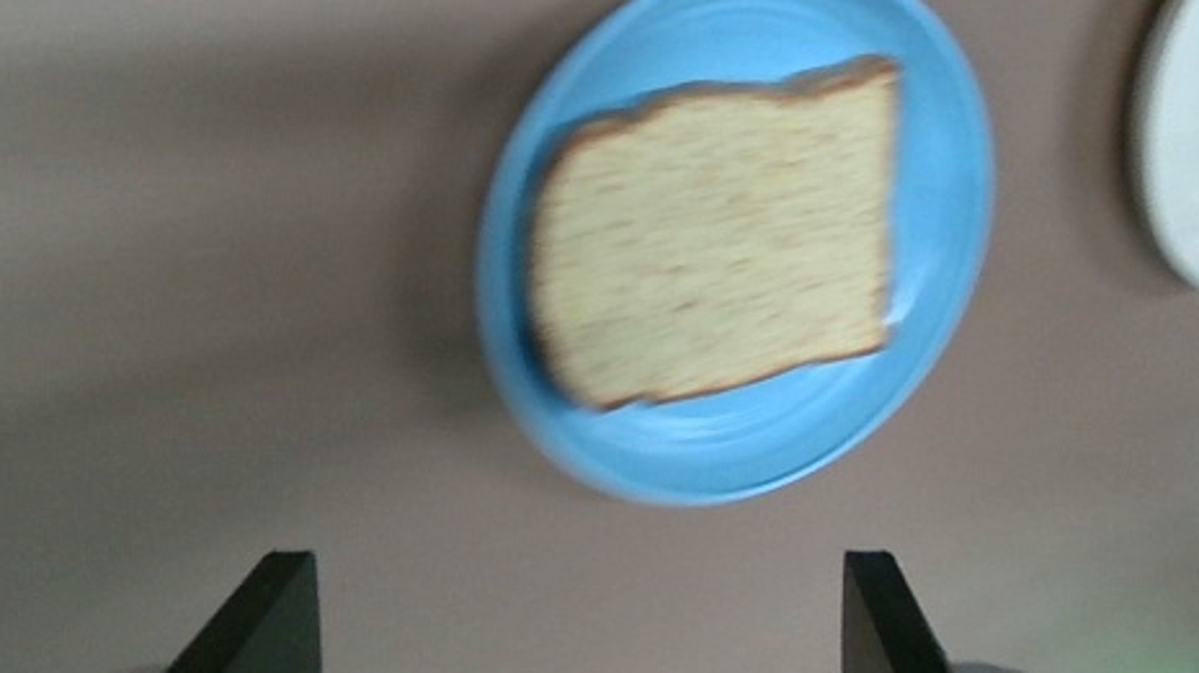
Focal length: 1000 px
Is the slice or the blue plate at <767, 14> the larger object in real life?
the blue plate
relative to the slice, is the blue plate at <767, 14> down or up in the photo
up
